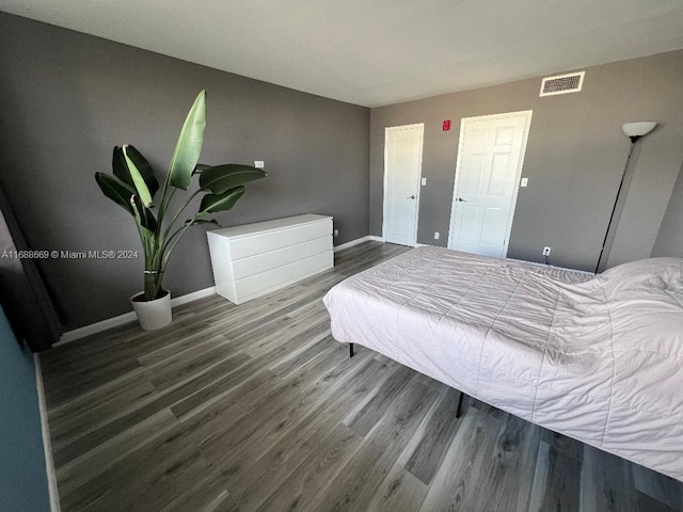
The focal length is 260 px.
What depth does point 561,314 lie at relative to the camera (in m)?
1.52

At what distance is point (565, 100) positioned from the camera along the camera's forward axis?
3.13 metres

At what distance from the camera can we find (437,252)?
2670mm

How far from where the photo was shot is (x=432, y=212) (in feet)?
14.8

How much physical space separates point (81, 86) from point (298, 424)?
3021mm

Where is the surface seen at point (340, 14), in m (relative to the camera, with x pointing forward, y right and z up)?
(1.84, 0.00, 1.71)

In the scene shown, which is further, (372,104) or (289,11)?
(372,104)

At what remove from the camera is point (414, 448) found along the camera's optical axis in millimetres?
1366

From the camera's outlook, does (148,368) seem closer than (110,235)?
Yes

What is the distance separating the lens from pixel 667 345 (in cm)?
100

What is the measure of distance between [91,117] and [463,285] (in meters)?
3.28

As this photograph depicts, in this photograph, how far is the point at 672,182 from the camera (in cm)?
272

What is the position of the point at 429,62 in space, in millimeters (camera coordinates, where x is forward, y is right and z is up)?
(2705, 918, 2019)

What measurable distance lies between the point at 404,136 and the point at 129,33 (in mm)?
3732

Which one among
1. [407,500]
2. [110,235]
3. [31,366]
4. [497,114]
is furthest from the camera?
[497,114]

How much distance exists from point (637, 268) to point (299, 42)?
2.95 m

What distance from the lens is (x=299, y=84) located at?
3348 mm

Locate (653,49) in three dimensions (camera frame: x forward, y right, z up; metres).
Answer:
(2.50, 3.01, 1.99)

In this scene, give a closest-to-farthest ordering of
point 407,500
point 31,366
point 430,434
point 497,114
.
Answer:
point 407,500, point 430,434, point 31,366, point 497,114

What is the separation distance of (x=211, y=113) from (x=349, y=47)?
1.58m

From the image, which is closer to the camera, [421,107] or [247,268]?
[247,268]

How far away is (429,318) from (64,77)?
3210 millimetres

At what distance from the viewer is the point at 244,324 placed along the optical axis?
251 cm
